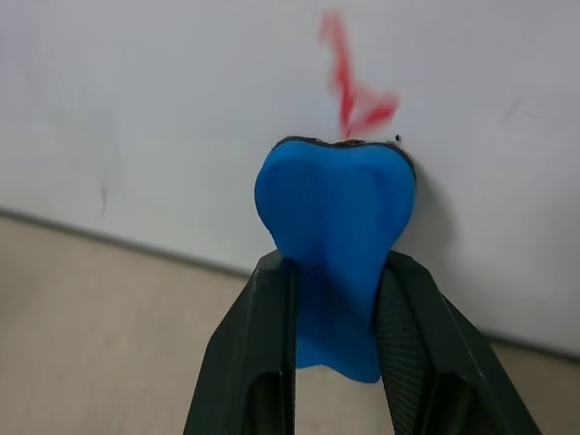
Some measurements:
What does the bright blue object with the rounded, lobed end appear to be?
an eraser or wiping pad
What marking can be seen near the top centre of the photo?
a red scribbled line
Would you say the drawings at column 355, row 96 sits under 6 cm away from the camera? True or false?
False.
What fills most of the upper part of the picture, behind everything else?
It is a smooth panel that looks like a whiteboard.
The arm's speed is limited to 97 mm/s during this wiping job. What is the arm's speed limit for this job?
97 mm/s
